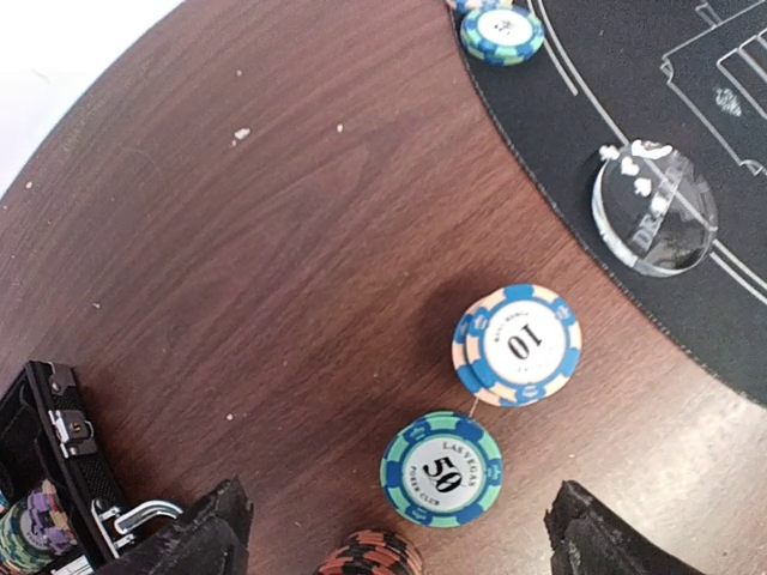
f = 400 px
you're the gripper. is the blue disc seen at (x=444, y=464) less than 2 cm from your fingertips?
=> No.
